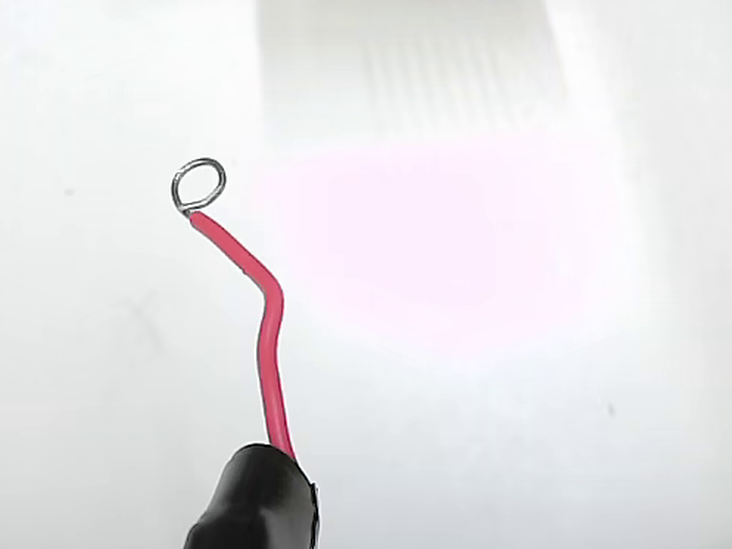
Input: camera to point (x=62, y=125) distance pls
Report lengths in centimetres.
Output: Roughly 29 cm.
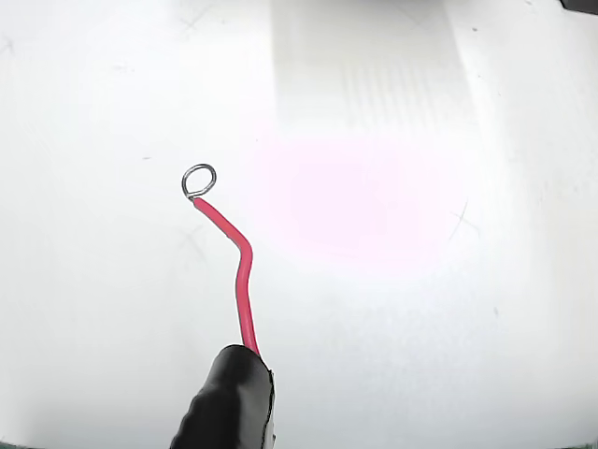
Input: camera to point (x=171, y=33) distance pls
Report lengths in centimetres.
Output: Roughly 31 cm.
